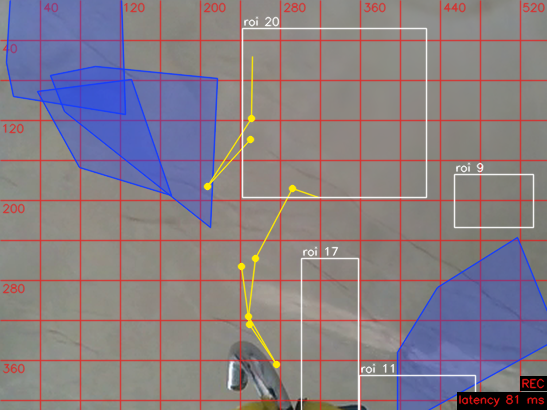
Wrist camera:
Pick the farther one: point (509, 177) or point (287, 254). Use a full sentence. When point (509, 177) and point (287, 254) are compared by camera distance, the farther is point (287, 254).
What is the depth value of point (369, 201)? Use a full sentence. The camera is separated from point (369, 201) by 14.5 cm.
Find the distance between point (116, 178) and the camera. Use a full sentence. From the viewpoint of this photo, point (116, 178) is 19.7 cm away.
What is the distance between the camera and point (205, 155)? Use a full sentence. Point (205, 155) appears at a camera distance of 17.3 cm.
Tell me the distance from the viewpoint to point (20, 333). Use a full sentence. The distance between the lens and point (20, 333) is 24.4 cm.
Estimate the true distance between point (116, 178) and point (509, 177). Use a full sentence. From point (116, 178) to point (509, 177) it is 13.5 cm.
